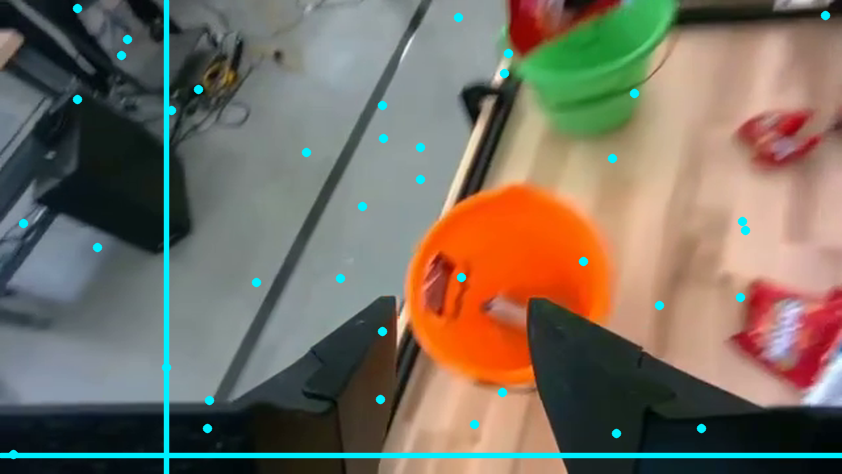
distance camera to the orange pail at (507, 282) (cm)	46.8
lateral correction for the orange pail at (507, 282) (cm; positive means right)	+7.9
